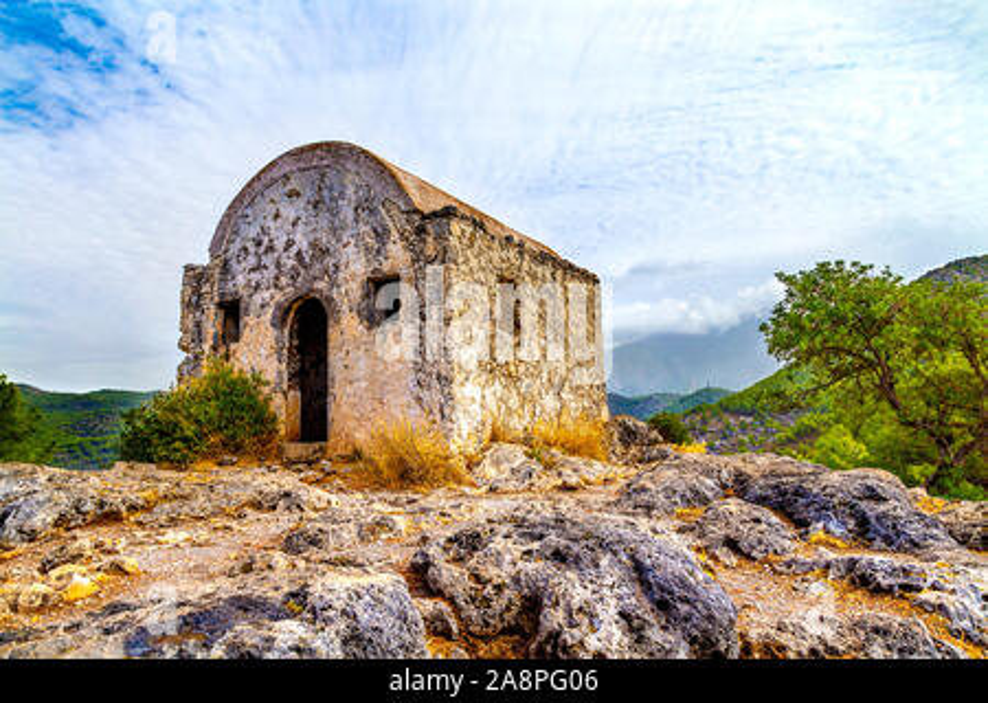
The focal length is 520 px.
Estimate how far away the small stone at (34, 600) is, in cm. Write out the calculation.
Edges: (8, 604), (56, 591)
True span ~ 22.9 cm
Span in the image = sqrt((56 - 8)**2 + (604 - 591)**2) = 50 px
Depth = focal length * true span / span in the image = 520 * 22.9 / 50 = 238.2 cm
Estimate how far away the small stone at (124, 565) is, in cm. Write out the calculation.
Edges: (104, 564), (141, 569)
True span ~ 20.5 cm
Span in the image = sqrt((141 - 104)**2 + (569 - 564)**2) = 37 px
Depth = focal length * true span / span in the image = 520 * 20.5 / 37 = 288.1 cm
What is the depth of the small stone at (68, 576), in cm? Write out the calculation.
Edges: (49, 578), (87, 572)
True span ~ 20.1 cm
Span in the image = sqrt((87 - 49)**2 + (578 - 572)**2) = 38 px
Depth = focal length * true span / span in the image = 520 * 20.1 / 38 = 275.1 cm
